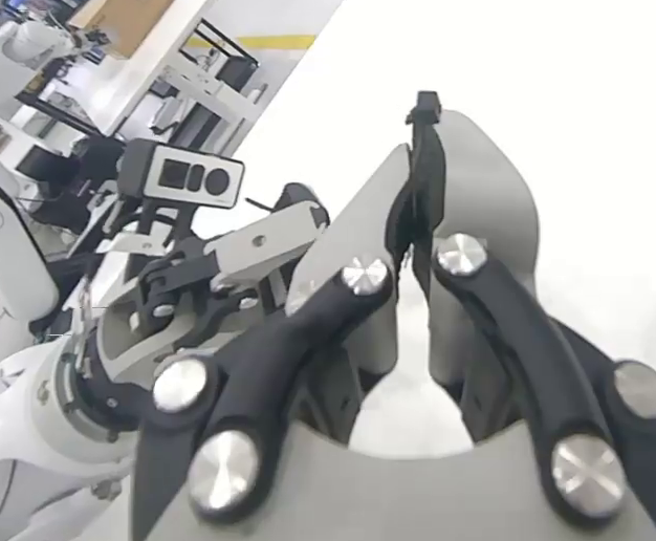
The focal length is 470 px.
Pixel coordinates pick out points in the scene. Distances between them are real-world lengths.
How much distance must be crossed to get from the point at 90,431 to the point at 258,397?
265mm

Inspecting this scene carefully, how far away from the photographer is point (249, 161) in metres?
0.61

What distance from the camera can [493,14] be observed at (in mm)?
374

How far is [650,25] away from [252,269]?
0.30 m

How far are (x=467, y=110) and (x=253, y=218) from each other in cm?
27.9

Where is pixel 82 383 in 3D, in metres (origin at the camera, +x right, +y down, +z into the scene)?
(-0.117, 0.049, 0.303)

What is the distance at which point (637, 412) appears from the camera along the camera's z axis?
6.6cm

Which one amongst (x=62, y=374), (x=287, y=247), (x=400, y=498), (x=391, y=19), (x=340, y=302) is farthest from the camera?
(x=391, y=19)

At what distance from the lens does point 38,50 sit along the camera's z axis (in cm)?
118.8

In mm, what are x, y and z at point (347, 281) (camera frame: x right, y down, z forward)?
(4, 1, 88)

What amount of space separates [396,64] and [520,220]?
415mm

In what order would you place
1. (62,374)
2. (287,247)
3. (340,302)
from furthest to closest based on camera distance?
(62,374), (287,247), (340,302)

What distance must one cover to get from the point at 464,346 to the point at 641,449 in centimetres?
3.3

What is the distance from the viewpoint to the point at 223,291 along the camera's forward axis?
9.48 inches

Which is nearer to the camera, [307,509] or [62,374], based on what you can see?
[307,509]

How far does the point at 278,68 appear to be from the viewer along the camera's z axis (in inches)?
90.78

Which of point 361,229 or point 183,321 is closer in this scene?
point 361,229

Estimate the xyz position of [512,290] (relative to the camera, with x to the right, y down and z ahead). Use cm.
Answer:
(3.2, 0.4, 7.9)

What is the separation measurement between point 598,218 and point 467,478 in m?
0.24

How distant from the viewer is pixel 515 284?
8.0 centimetres

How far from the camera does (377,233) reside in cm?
10.0

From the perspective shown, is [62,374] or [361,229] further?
[62,374]

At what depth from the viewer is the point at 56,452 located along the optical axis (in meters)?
0.32
